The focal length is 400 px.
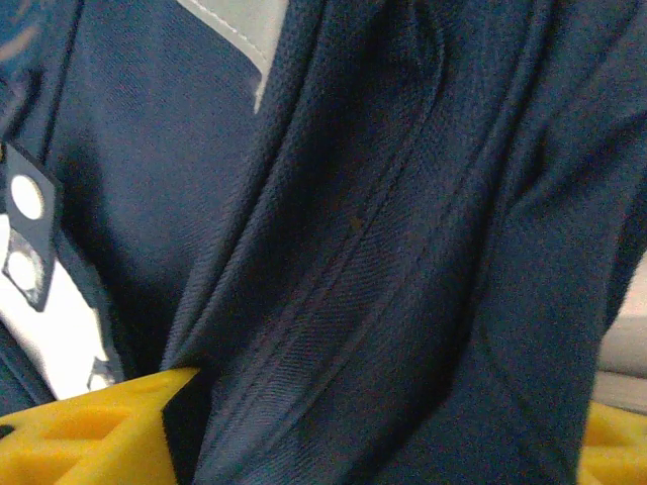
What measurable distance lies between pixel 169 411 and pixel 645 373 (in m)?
0.142

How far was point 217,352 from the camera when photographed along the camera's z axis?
92 mm

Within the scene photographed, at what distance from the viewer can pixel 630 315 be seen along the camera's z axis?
0.125m

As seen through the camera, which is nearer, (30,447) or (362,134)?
(30,447)

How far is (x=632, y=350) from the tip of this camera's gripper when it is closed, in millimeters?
104

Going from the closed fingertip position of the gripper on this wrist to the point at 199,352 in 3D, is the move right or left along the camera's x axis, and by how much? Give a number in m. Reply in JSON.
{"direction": "left", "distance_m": 0.029}

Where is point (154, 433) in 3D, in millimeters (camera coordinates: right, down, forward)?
(-28, 32, 66)

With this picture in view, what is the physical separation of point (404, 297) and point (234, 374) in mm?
45

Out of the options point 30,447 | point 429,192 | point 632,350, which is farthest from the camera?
point 632,350

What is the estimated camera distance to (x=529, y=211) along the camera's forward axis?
0.072m

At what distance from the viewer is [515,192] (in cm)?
7.4

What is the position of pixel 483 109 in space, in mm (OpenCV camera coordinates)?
(30, -25, 74)

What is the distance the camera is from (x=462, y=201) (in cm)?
7.5

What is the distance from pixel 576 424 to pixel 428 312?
0.031 meters

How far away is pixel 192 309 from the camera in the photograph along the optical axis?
8.8 centimetres

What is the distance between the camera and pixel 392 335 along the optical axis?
0.084 meters

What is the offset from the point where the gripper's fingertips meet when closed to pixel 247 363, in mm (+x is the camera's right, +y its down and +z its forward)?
(-19, -5, 1)

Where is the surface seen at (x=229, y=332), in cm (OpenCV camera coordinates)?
(-2.1, 2.1, 9.1)

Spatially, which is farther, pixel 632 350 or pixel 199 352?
pixel 632 350

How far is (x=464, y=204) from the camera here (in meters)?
0.076

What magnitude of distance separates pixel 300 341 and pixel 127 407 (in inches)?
1.43

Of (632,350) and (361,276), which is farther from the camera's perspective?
(632,350)

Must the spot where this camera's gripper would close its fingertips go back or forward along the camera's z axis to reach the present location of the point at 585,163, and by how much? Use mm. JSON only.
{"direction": "back", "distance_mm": 25}

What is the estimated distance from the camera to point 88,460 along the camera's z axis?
0.183ft

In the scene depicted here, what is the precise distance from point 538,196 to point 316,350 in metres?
0.055

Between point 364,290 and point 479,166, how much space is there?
34 millimetres

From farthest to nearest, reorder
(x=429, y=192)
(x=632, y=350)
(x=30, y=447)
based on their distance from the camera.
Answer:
(x=632, y=350) > (x=429, y=192) > (x=30, y=447)
